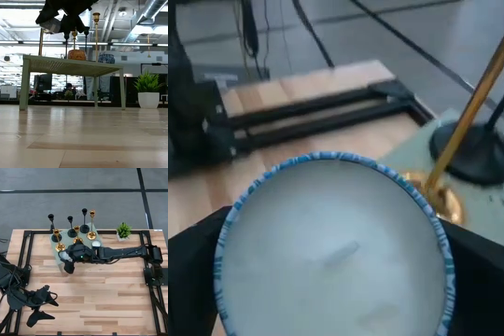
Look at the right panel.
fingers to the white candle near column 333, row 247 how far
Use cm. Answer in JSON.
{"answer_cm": 2.6}
